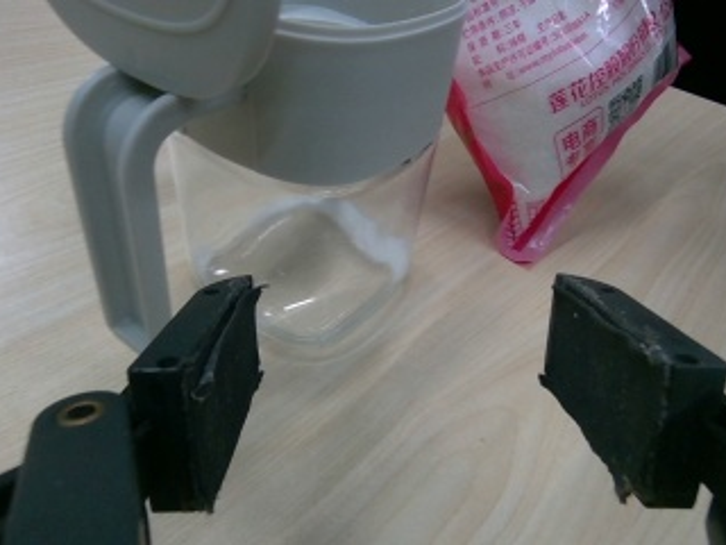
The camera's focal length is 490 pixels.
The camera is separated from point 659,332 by 7.5 centimeters.
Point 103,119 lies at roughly 10.4 centimeters from the camera.
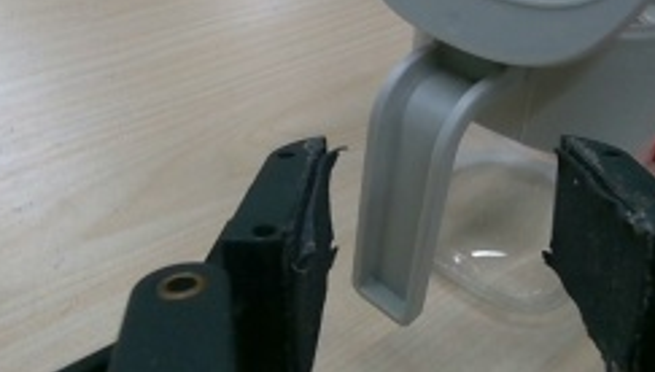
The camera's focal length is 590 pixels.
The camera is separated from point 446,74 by 13.3 centimeters.
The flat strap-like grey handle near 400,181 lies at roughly 14.0 centimeters from the camera.
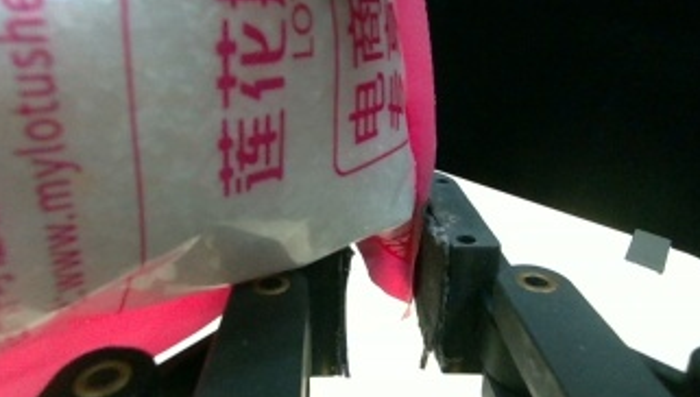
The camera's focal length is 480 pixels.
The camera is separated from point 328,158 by 6.8 centimeters.
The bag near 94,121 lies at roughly 4.7 centimeters from the camera.
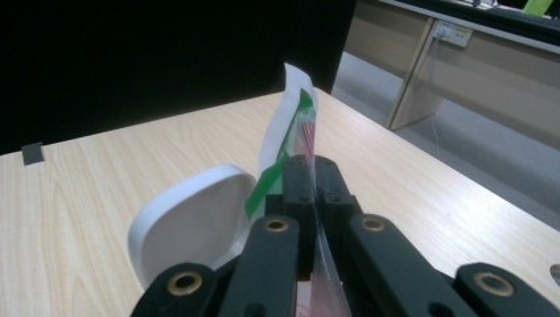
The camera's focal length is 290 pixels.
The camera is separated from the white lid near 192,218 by 14.0 centimeters.
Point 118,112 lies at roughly 58.9 centimeters from the camera.
